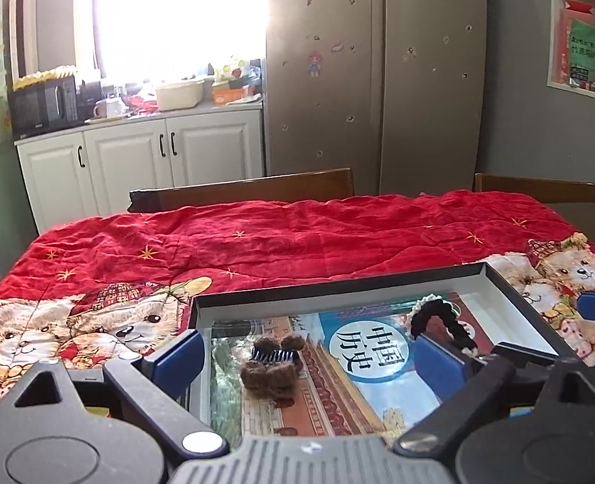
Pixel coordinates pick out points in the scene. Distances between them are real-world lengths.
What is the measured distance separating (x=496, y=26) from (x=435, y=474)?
1737 mm

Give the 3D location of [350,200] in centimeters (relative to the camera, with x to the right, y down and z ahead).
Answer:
(8.9, -7.1, 62.3)

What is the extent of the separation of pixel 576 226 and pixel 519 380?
70.0 centimetres

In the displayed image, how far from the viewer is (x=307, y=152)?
1.406 metres

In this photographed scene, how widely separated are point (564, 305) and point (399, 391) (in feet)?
0.836

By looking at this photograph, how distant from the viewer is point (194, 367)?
0.131m

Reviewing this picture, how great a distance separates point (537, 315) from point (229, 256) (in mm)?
371

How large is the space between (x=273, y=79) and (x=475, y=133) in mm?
884

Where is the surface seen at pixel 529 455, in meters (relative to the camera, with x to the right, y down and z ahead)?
(0.041, 0.038, 0.048)

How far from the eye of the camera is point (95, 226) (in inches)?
21.83

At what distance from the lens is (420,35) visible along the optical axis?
4.021ft

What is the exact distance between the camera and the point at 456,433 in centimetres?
6.1

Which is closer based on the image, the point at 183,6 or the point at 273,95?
the point at 273,95

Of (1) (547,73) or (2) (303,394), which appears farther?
(1) (547,73)

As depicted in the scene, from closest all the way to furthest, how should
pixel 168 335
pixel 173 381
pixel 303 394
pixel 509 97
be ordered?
pixel 173 381
pixel 303 394
pixel 168 335
pixel 509 97

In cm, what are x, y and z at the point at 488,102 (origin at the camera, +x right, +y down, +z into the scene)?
(84.3, -62.5, 141.7)

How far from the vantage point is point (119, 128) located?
1595 mm

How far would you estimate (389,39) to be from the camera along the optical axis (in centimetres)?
122.8

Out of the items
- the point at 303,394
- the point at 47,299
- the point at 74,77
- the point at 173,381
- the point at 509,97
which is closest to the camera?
the point at 173,381

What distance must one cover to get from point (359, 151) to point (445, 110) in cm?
40.8

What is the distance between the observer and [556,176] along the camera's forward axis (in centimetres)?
108.7

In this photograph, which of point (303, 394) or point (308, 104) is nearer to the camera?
point (303, 394)

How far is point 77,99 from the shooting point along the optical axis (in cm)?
152.6
